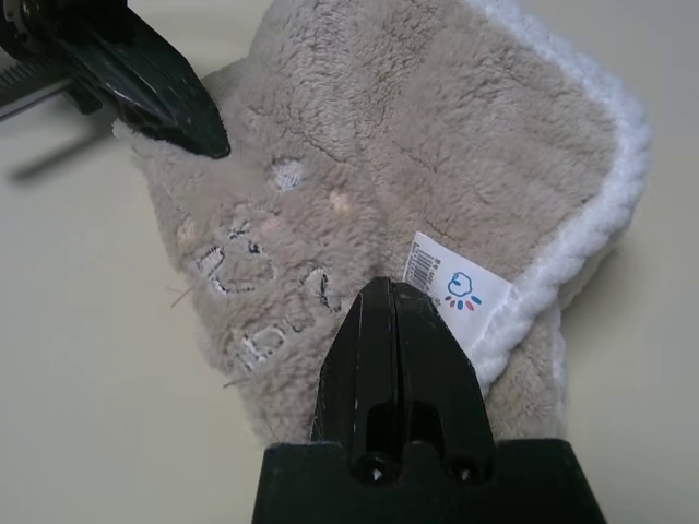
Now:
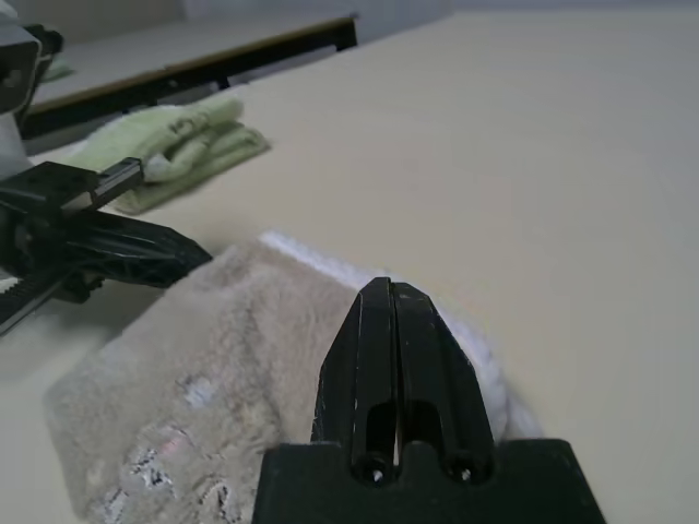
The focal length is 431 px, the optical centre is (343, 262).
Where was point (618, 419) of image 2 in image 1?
out of view
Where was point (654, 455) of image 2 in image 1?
out of view
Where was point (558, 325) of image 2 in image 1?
[654, 154]
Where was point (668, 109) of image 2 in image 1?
out of view
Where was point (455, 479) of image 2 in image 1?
on the gripper
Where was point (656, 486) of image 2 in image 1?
out of view
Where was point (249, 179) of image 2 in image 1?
out of view
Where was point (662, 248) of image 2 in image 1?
out of view
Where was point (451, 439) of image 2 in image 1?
on the gripper
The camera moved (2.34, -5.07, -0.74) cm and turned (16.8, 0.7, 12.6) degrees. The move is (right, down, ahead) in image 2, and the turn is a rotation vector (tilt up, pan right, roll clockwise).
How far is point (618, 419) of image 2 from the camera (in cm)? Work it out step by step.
Same point in image 1: out of view, so can't triangulate
Estimated depth: about 16.3 cm
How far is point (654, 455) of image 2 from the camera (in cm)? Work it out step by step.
Same point in image 1: out of view, so can't triangulate
Estimated depth: about 15.1 cm
